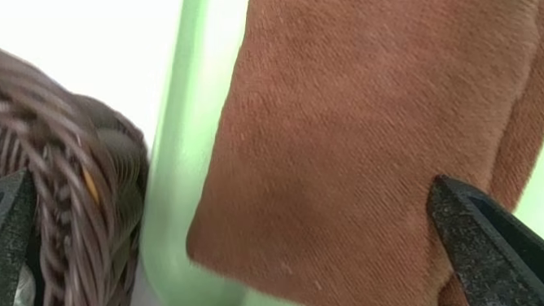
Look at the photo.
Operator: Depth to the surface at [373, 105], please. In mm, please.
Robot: 128 millimeters
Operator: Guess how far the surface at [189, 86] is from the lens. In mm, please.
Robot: 204 millimeters
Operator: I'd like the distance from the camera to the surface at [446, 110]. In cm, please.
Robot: 12.9 centimeters
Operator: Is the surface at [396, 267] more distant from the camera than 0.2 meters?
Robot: nope
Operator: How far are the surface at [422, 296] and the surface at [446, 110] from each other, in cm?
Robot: 4.7 centimeters
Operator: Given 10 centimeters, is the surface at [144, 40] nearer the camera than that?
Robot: nope
